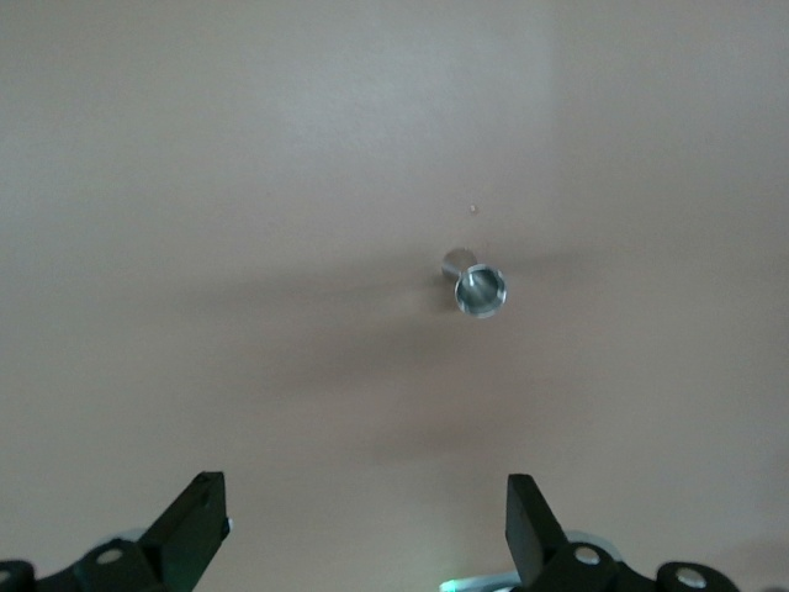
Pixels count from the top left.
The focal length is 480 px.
**Question:** How far vertically does the silver jigger sit from the gripper's forward line, in the gripper's own frame, in mm?
**Answer:** 51 millimetres up.

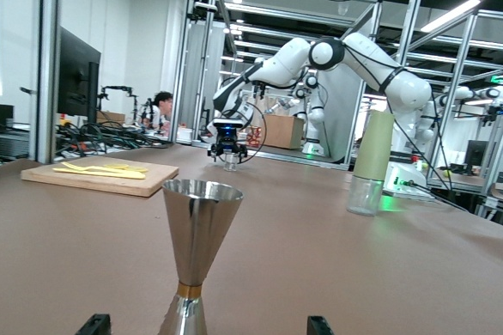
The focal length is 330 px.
**Question:** How far vertically does the jigger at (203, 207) sit from the gripper's forward line, in the gripper's own frame, in mm?
**Answer:** 55 millimetres up.

